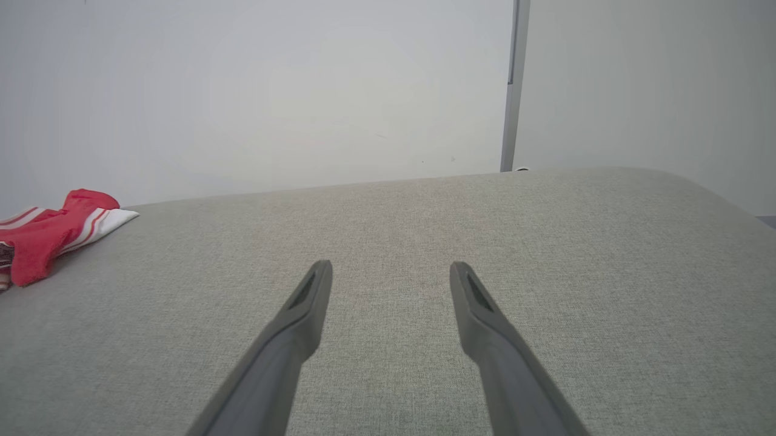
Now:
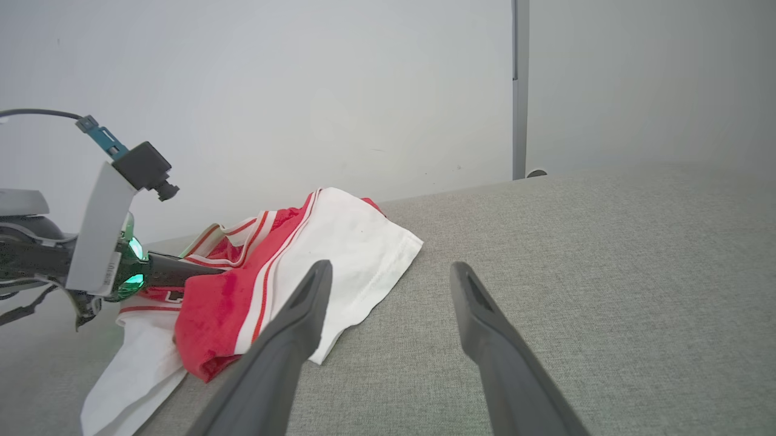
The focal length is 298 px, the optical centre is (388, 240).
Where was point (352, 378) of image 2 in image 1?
[360, 304]
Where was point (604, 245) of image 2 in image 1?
[563, 224]
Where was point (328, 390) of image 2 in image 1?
[341, 312]
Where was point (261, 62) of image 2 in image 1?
[279, 43]
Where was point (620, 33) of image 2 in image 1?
[605, 49]
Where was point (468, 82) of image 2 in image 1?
[467, 80]
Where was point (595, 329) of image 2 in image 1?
[545, 279]
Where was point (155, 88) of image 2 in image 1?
[175, 58]
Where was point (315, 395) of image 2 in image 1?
[331, 315]
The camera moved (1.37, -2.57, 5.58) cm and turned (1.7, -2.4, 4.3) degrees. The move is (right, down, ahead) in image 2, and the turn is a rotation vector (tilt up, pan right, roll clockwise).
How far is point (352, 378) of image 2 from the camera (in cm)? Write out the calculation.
Same point in image 1: (360, 304)
Lens distortion: small
Without the rotation = (360, 304) rotated by (-1.7, 2.4, -4.3) degrees = (378, 315)
Disparity in y = 315 - 378 = -63 px
Pixels from centre = 315 - 240 = 75 px
Depth = (focal length · move down - pixels from centre · move ahead) / disparity = (298 · (-2.57) - 75 · 5.58) / (-63) = (-765.86 - 418.5) / (-63) = -1184.36 / (-63) = 18.8 cm
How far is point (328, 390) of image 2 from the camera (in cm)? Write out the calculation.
Same point in image 1: (341, 312)
Lens distortion: small
Without the rotation = (341, 312) rotated by (-1.7, 2.4, -4.3) degrees = (359, 324)
Disparity in y = 324 - 390 = -66 px
Pixels from centre = 324 - 240 = 84 px
Depth = (focal length · move down - pixels from centre · move ahead) / disparity = (298 · (-2.57) - 84 · 5.58) / (-66) = (-765.86 - 468.72) / (-66) = -1234.58 / (-66) = 18.7 cm
